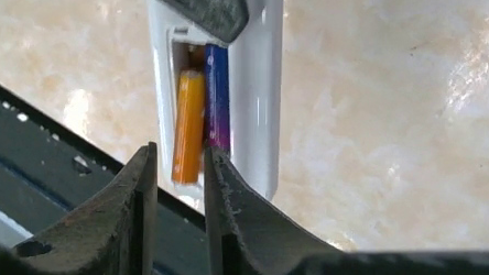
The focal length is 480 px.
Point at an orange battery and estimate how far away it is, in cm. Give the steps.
Position in the image: (191, 90)
Edges: (185, 182), (193, 70)
Apparent size = sqrt((193 - 185)^2 + (182 - 70)^2) = 112 px
Real size: about 4.0 cm
Distance from the camera = focal length * real size / apparent size = 480 * 4.0 / 112 = 17.1 cm
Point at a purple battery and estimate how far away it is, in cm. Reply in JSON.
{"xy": [217, 54], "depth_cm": 16.2}
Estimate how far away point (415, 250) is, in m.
0.308
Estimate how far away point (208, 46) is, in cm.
16.3
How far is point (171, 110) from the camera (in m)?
0.179
